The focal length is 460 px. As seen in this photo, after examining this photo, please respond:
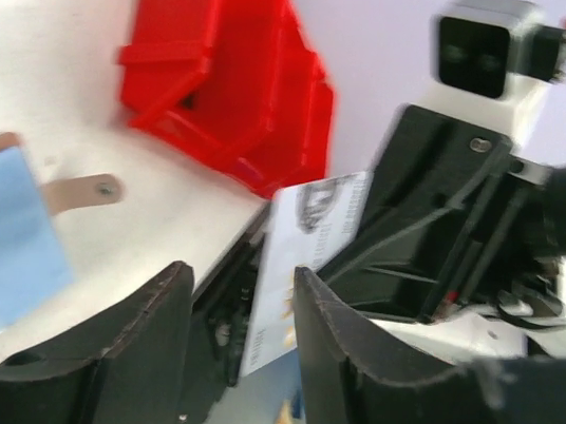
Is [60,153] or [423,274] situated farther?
[60,153]

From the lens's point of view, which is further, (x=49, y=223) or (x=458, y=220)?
(x=49, y=223)

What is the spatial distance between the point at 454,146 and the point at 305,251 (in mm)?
97

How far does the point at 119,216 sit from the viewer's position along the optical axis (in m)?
0.360

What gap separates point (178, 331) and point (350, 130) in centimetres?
67.1

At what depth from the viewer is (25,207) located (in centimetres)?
25.4

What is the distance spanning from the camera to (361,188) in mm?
190

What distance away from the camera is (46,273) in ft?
0.895

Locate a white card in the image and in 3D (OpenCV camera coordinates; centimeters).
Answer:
[307, 239], at (0.9, 1.1, 17.7)

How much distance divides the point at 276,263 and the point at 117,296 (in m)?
0.240

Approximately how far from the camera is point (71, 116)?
0.303 meters

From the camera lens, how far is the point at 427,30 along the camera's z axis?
65.9 cm

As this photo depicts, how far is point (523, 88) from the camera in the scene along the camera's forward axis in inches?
9.21

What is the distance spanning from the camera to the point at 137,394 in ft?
0.286

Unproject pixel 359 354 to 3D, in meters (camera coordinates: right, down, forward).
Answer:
(0.012, 0.023, 0.075)

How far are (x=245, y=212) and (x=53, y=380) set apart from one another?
21.32 inches

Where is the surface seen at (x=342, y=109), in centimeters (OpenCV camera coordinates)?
(9.5, -16.6, 75.1)

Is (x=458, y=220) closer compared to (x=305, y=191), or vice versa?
(x=305, y=191)
